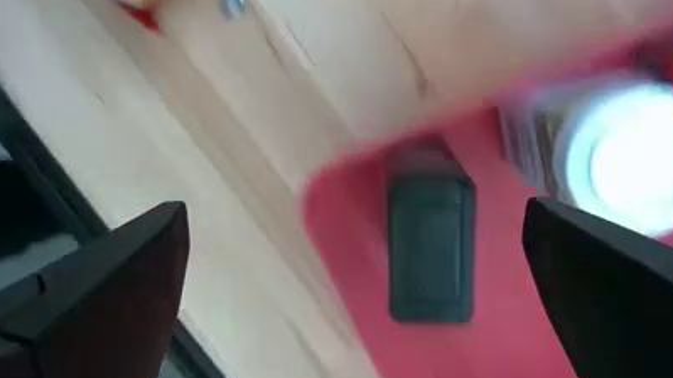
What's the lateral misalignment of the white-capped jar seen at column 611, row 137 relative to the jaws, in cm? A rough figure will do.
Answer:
8 cm right to line up with the white-capped jar seen at column 611, row 137.
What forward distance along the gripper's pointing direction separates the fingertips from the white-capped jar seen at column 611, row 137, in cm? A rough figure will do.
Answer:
6 cm ahead.
